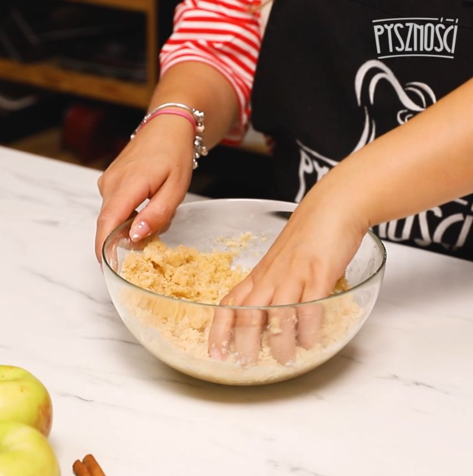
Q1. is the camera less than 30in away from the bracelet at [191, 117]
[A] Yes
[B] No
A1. B

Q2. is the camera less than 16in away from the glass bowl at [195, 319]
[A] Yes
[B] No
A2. B

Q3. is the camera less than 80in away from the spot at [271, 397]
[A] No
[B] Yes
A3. B

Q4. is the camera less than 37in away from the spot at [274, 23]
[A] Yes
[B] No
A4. B

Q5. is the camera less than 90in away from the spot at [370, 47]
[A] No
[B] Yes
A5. B

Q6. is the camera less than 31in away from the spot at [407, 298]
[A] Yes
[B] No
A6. B

